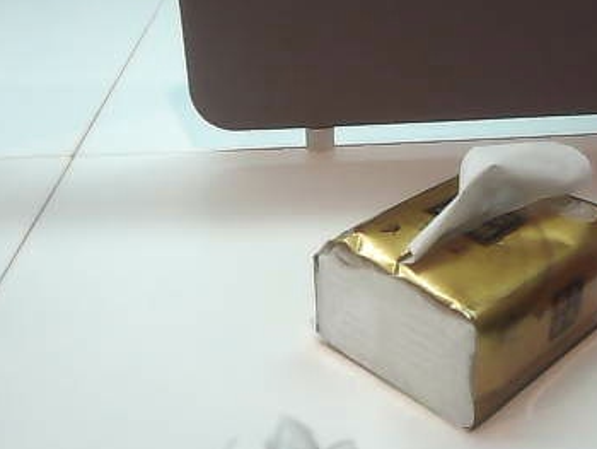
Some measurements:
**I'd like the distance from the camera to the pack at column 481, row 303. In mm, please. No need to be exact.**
323 millimeters

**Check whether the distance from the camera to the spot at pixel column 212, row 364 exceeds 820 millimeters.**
no

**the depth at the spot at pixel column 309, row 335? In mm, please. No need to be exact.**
408 millimeters

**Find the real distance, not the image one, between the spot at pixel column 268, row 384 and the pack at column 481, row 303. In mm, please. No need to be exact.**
113 millimeters

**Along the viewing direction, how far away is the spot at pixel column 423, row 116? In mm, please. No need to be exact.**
616 millimeters

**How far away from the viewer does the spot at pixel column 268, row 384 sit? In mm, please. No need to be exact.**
374 millimeters

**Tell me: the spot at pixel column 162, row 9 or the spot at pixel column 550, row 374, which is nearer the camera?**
the spot at pixel column 550, row 374

